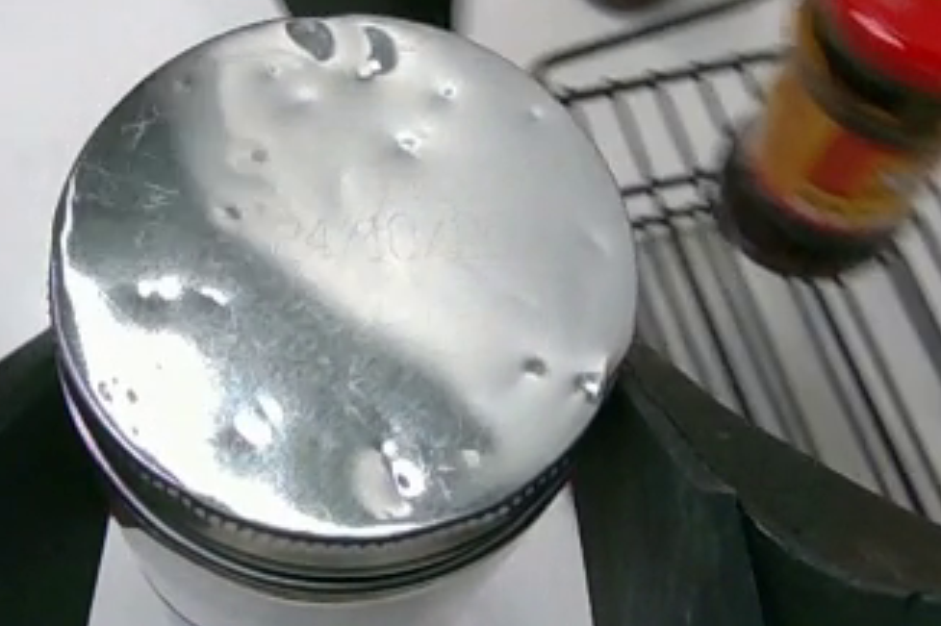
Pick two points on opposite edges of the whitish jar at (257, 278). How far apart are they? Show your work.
Physical size ≈ 5.6 cm
Edges: (90, 139), (538, 512)
Apparent size = √((538 - 90)² + (512 - 139)²) = 583 px
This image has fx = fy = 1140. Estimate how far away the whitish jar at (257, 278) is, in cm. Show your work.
Distance = focal length × physical size / apparent size = 1140 × 5.6 / 583 = 11.0 cm
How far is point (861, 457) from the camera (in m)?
0.503
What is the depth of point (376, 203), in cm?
11.0
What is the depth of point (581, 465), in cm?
13.4
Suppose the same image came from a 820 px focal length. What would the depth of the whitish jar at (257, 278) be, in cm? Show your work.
Distance = focal length × physical size / apparent size = 820 × 5.6 / 583 = 7.9 cm
